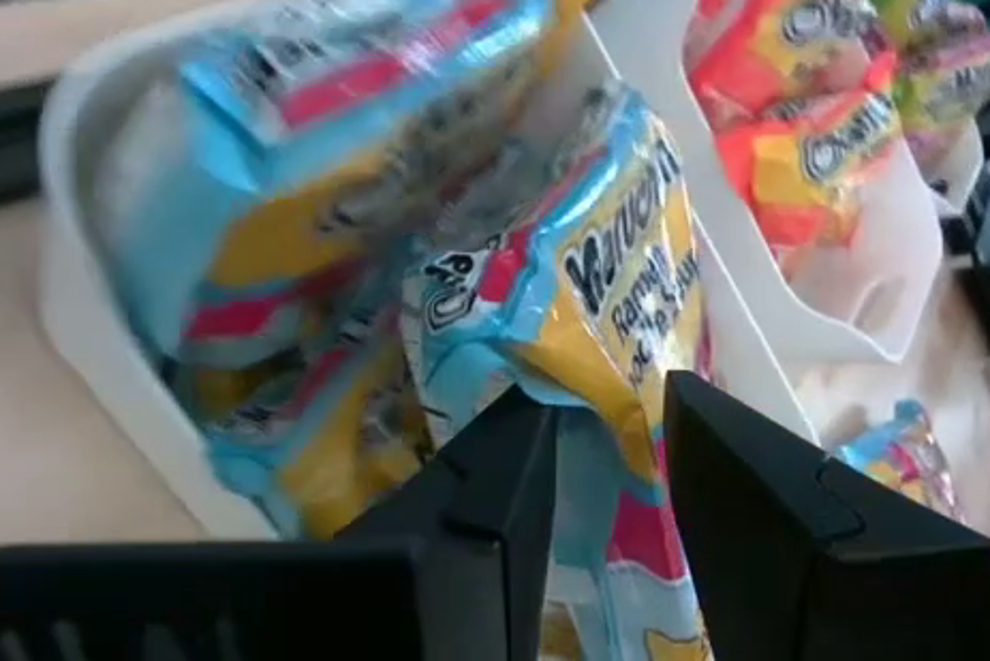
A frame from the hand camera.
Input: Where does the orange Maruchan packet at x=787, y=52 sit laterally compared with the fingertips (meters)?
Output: Right by 0.09 meters.
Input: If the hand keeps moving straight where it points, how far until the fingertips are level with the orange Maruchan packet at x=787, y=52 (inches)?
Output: 8 inches.
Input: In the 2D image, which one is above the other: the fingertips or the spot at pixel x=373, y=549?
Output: The fingertips.
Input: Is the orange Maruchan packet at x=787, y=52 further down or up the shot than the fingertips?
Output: Up.
